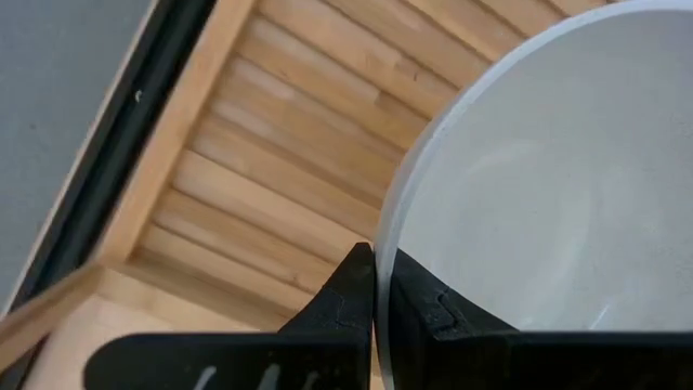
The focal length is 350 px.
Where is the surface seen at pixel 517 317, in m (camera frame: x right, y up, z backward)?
(0.068, -0.049, -0.142)

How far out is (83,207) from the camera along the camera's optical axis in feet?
0.647

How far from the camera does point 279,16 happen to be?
0.678 feet

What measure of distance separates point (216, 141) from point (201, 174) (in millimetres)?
22

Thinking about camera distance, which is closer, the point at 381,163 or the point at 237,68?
the point at 237,68

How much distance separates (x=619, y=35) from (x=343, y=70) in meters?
0.148

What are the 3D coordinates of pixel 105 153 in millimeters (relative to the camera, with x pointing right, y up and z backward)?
(-138, 25, -196)

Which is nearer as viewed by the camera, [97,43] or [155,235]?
[155,235]

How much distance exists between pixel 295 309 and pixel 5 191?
104.6 centimetres

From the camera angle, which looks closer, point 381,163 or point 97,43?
point 381,163

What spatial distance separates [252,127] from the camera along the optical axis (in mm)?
214

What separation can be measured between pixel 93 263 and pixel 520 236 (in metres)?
0.227

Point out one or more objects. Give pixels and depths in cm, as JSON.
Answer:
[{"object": "white bowl", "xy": [563, 184], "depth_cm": 13.6}]

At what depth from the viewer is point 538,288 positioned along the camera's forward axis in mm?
145

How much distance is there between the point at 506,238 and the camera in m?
0.138

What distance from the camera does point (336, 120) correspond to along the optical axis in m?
0.224

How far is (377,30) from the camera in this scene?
21.9 cm

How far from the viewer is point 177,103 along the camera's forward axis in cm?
19.9
